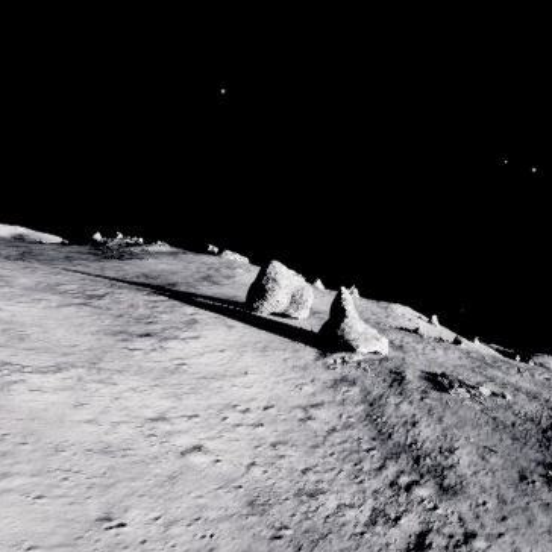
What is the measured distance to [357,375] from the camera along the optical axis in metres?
40.3

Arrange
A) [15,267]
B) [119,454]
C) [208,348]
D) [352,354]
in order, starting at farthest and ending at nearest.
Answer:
1. [15,267]
2. [352,354]
3. [208,348]
4. [119,454]

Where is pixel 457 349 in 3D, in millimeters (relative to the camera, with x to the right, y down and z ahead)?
(23960, 9950, 61441)

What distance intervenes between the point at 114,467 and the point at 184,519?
393cm

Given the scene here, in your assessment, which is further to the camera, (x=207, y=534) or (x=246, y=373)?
(x=246, y=373)

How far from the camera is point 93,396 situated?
25.2m

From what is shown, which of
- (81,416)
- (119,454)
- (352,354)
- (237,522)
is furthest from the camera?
(352,354)

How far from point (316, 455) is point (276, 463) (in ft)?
9.59

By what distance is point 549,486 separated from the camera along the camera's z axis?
2640cm

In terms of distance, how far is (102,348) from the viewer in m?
32.2

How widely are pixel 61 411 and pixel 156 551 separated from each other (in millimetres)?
9988

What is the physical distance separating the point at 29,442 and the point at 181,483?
20.1ft

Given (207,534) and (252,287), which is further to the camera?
(252,287)

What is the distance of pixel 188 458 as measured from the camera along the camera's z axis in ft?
72.7

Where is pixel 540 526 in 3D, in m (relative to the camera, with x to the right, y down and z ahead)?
(13.31, 12.66, 22.03)

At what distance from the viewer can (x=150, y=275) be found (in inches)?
3099

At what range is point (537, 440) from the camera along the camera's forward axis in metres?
32.5

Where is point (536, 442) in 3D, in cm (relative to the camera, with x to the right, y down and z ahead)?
(1870, 1200, 3224)

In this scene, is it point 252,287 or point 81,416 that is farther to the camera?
point 252,287

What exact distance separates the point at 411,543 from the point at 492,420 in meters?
19.3

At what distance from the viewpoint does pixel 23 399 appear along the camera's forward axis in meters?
22.5

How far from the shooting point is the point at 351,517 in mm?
20496

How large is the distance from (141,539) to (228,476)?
6.51 m
